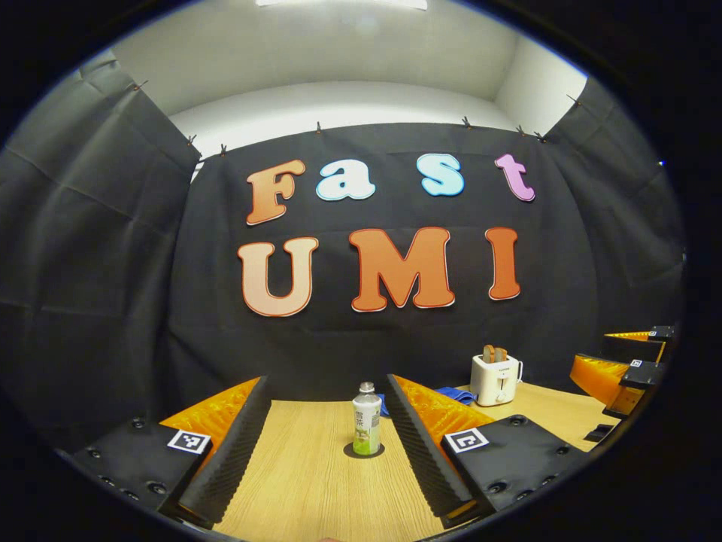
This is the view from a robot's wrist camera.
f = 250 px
Q1. What's the range from the camera to the spot at pixel (492, 348), in cm?
A1. 64.5

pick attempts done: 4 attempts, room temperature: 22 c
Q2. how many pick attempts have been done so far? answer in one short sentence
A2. 4 pick attempts have been done so far.

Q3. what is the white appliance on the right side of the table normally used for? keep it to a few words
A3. toasting bread

Q4. What's the camera's distance to the spot at pixel (389, 235), in cm?
A4. 80.9

Q5. For this image, is the camera closer to the spot at pixel (144, 201) or not, when compared with the dark round coaster at (350, 451)? Yes or no?
A5. no

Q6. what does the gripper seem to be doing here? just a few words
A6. reaching to grasp something

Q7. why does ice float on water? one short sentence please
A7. ice floats because it is less dense than liquid water.

Q8. In this picture, how far from the camera is the spot at pixel (445, 352), in cm?
A8. 74.3

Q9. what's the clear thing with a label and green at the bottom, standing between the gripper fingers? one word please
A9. bottle

